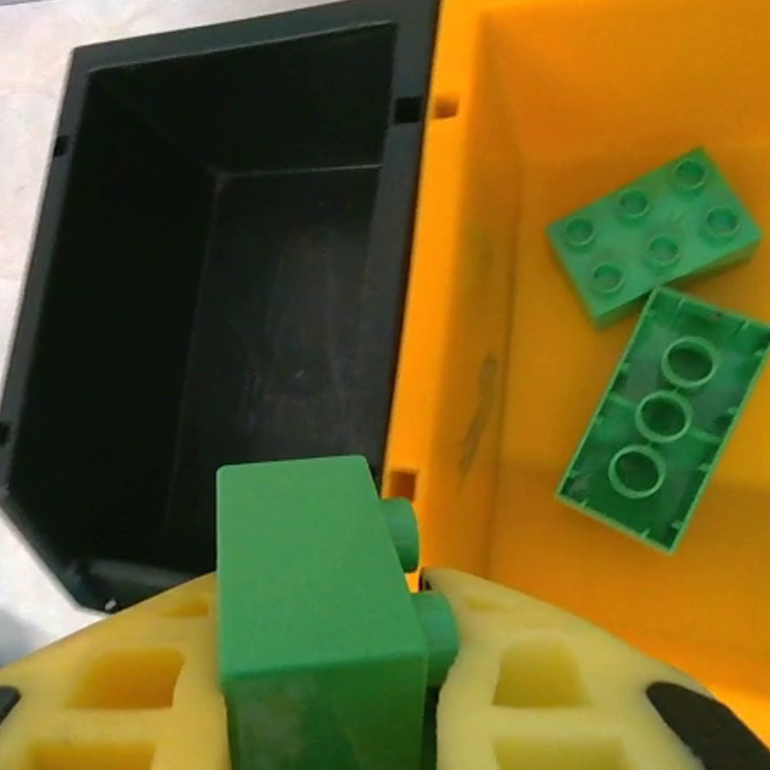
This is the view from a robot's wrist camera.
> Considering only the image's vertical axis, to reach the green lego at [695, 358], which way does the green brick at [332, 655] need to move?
up
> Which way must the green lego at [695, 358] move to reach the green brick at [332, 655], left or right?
left
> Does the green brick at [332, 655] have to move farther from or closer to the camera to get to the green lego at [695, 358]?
farther
